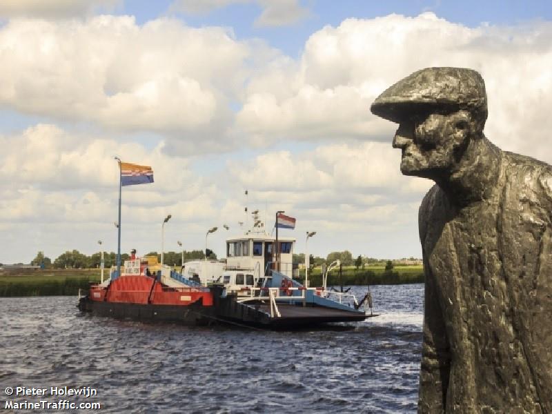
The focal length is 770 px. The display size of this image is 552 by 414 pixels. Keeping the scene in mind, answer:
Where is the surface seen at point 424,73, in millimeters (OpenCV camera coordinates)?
(602, -543, 3115)

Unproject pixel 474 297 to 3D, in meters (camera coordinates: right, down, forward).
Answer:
(0.85, 0.39, 3.28)

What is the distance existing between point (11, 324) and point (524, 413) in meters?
54.4

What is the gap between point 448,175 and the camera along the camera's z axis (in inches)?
125

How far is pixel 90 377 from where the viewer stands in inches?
1041

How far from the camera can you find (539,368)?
10.2 ft

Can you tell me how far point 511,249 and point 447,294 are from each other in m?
0.39

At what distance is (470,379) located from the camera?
332cm

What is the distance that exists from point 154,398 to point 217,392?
1831mm

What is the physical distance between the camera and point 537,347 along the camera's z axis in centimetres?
311

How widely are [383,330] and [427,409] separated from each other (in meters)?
36.6

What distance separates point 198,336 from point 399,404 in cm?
1851

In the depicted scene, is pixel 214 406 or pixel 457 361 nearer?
pixel 457 361

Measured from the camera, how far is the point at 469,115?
3.10 m

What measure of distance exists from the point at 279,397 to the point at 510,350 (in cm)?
1871

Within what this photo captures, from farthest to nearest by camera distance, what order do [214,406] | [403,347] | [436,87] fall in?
[403,347] > [214,406] > [436,87]

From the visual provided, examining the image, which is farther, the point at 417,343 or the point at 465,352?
the point at 417,343

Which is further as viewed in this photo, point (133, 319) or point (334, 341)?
point (133, 319)

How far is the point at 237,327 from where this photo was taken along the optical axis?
39.8m

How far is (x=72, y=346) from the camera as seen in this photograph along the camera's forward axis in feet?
121

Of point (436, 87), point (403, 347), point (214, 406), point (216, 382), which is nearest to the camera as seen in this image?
point (436, 87)

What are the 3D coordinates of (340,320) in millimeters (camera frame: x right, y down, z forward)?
(3170, 5578, 37625)

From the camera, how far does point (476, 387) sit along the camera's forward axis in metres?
3.31
